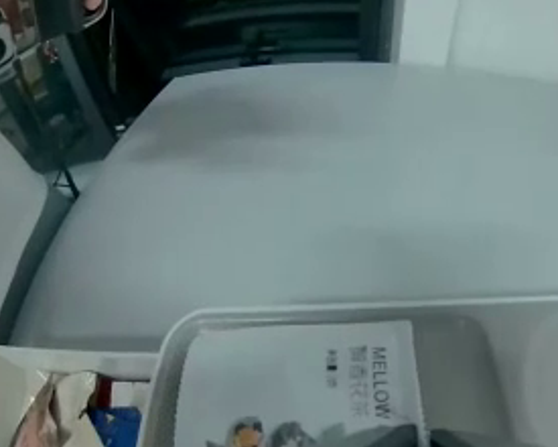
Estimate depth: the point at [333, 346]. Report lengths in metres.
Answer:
Its depth is about 0.119 m.
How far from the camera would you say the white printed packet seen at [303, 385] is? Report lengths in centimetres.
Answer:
It's 11.1 cm away.
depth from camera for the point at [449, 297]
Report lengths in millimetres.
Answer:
About 199 mm.
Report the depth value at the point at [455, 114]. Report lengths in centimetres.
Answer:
Depth: 36.9 cm.
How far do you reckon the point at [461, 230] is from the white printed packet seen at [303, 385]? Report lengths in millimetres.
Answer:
Roughly 207 mm in a straight line.
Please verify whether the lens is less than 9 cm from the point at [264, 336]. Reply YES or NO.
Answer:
NO
